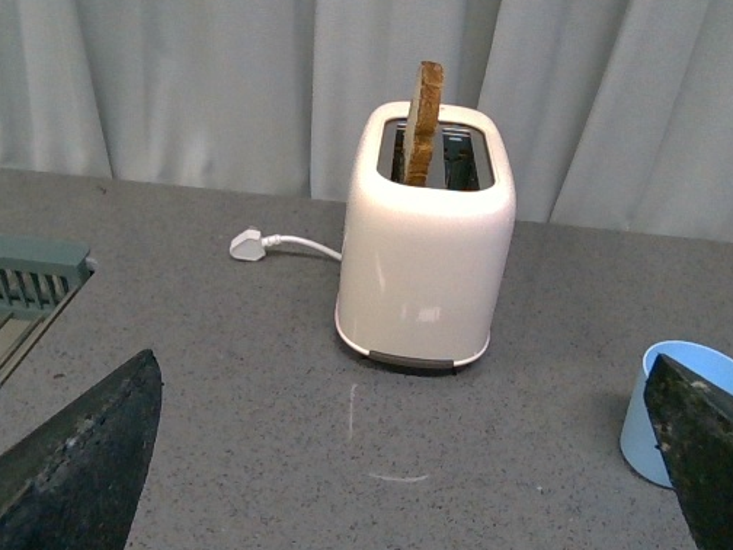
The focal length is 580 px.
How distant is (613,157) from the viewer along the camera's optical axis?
67.2 cm

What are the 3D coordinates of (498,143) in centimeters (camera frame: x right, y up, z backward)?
(11.6, 11.6, -51.5)

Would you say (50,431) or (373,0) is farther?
(373,0)

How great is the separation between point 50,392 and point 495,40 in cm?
53.8

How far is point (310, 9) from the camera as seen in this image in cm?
64.3

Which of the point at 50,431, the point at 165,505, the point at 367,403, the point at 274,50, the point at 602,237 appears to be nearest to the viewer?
the point at 50,431

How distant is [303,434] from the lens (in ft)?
1.438

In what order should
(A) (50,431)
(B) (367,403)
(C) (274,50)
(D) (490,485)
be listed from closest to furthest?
(A) (50,431) < (D) (490,485) < (B) (367,403) < (C) (274,50)

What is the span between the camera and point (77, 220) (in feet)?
2.232

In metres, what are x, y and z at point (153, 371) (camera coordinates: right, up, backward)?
(-0.035, -0.016, -0.094)

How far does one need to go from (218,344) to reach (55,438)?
0.453m

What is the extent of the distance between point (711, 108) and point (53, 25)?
75.1cm

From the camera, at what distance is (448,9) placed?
2.000ft

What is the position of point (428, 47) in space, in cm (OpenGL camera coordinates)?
(6.7, 24.9, -63.3)

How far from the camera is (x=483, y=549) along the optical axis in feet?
1.229

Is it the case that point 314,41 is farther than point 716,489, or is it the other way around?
point 314,41

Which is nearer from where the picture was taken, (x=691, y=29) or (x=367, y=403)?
(x=367, y=403)

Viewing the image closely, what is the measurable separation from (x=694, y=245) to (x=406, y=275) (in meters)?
0.472

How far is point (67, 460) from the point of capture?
0.232ft

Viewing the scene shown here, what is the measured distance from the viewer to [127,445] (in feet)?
0.278

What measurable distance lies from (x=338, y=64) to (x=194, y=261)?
0.275 metres

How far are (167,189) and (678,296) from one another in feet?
2.055

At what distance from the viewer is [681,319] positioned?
59.7 cm
